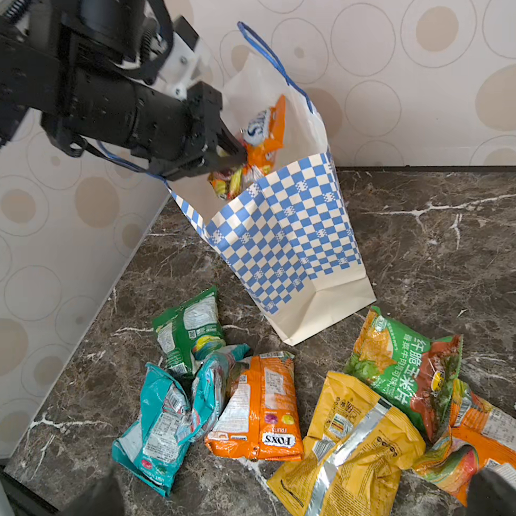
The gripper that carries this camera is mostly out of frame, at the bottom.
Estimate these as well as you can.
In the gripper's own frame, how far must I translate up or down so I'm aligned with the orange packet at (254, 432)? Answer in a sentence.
The up/down move of the end effector in its own frame that lines it up with the orange packet at (254, 432) is 27.8cm down.
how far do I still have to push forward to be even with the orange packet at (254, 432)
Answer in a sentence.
The remaining forward travel before the fingers are even with the orange packet at (254, 432) is 27.8cm.
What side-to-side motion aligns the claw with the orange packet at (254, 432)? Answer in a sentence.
I need to move sideways to line up with the orange packet at (254, 432), and the move is 5.8cm left.
